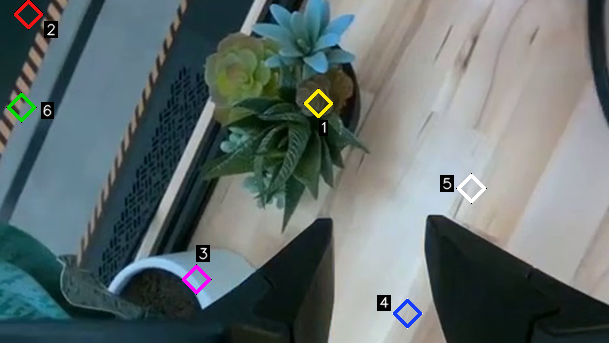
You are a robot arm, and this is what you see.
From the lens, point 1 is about 23.3 centimetres away.
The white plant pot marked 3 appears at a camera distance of 29.4 centimetres.
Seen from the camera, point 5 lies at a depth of 29.1 centimetres.
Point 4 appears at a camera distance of 30.2 centimetres.
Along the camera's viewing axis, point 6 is 178.9 centimetres out.
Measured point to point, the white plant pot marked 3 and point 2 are 198.3 centimetres apart.
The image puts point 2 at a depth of 181.3 centimetres.
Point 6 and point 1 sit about 193.9 centimetres from each other.
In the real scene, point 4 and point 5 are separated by 10.0 centimetres, point to point.
